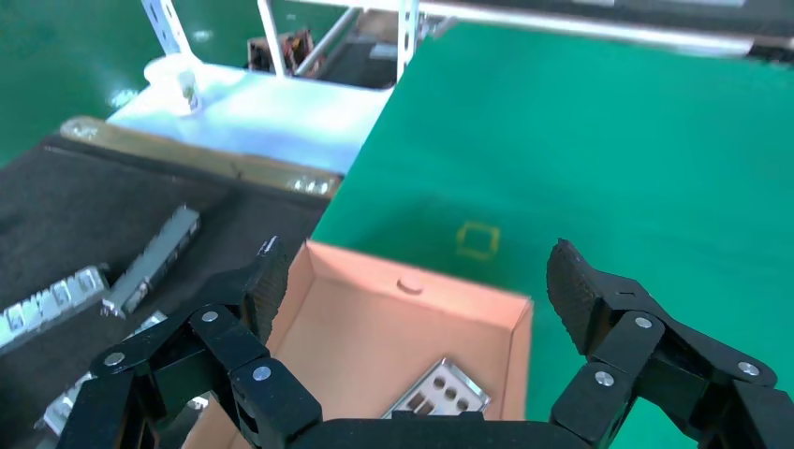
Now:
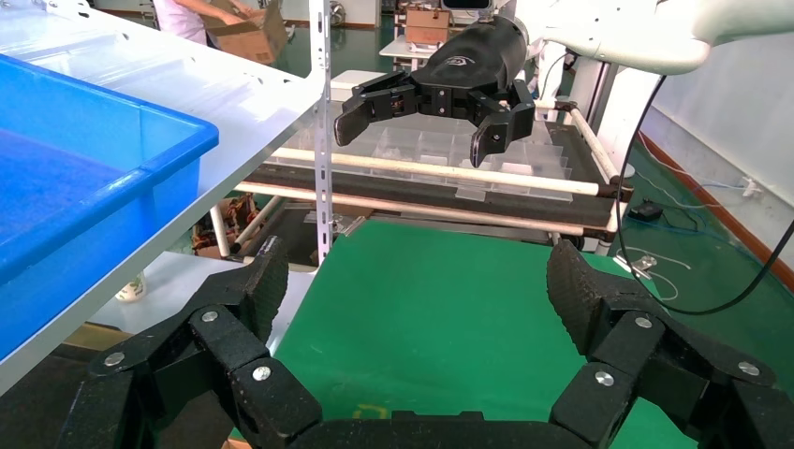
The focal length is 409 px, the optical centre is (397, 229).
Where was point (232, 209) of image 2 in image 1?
[289, 48]
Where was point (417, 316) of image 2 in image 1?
[532, 129]
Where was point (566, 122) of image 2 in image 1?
out of view
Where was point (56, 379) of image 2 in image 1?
[115, 185]
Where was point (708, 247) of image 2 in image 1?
out of view
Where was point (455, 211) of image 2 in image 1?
[572, 18]
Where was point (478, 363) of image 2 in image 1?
[619, 186]
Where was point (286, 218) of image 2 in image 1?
[350, 52]
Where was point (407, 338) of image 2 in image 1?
[522, 152]
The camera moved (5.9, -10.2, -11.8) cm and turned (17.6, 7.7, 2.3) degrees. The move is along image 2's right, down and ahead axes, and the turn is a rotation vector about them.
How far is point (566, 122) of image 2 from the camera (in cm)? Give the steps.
Same point in image 1: out of view, so can't triangulate
Depth by eye ≈ 137.4 cm
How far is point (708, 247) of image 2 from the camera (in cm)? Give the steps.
Same point in image 1: out of view, so can't triangulate
Depth by eye ≈ 218.5 cm
